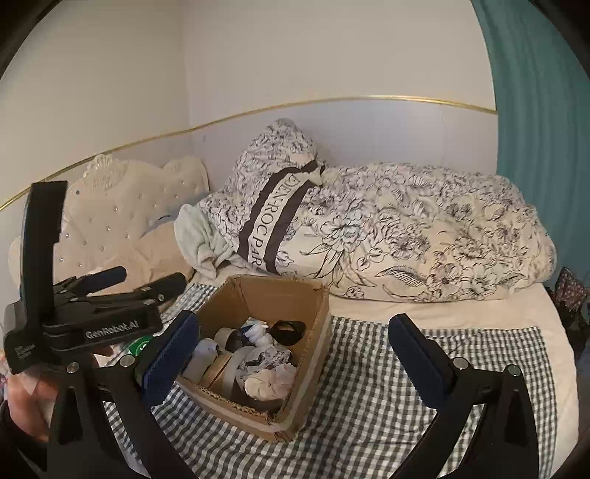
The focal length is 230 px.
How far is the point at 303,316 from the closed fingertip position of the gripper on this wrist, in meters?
0.381

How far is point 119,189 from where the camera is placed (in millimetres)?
1024

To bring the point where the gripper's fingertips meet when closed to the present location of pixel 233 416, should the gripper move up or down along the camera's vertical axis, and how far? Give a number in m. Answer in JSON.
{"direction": "down", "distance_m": 0.200}

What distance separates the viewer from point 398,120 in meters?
0.934

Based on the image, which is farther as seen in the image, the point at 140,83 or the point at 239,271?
the point at 140,83

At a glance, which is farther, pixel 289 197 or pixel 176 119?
pixel 176 119

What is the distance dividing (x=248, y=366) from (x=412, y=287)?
41.4 cm

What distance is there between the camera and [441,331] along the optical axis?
1.399 ft

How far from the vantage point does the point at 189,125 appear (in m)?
1.504

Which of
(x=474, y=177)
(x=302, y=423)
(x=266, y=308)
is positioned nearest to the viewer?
(x=302, y=423)

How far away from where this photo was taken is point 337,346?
1.509 ft

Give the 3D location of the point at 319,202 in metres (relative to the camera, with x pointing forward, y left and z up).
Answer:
(0.632, -0.070, 0.128)

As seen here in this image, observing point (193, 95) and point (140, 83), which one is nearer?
point (140, 83)

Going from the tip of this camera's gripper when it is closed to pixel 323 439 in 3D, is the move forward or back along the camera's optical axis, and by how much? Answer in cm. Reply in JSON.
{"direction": "forward", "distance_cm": 14.7}

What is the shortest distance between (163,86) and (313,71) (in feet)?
3.764

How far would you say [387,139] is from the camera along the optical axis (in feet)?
3.318

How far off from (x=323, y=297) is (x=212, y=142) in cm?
155.9

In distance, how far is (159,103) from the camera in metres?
1.208

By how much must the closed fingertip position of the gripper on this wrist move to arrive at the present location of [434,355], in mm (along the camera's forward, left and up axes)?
(-57, -56, -7)

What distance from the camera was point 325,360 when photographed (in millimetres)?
438

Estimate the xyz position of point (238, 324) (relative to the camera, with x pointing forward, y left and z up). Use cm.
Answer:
(51.3, 13.3, -18.3)

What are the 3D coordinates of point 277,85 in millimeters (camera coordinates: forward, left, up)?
(1101, 101, 967)

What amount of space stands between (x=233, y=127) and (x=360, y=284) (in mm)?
1354

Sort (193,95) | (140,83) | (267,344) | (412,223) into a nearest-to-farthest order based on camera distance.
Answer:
(267,344) → (412,223) → (140,83) → (193,95)

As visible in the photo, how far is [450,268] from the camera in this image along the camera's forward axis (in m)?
0.478

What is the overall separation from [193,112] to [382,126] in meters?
1.409

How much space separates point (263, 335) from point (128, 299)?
0.381 metres
